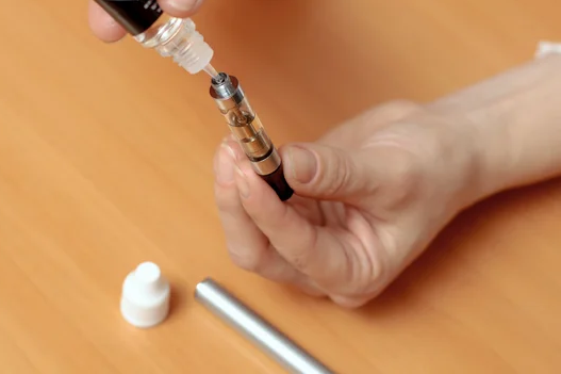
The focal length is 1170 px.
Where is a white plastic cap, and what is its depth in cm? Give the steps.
Pixel: (145, 296)
Endpoints: (142, 327), (149, 261)
Size in the image = √((149 − 142)² + (327 − 261)²) = 66 px
Real size ≈ 3.0 cm
Depth = focal length × real size ÷ size in the image = 1170 × 3.0 ÷ 66 = 53.2 cm
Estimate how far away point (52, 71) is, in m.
0.606
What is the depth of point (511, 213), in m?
0.589
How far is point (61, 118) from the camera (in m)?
0.591
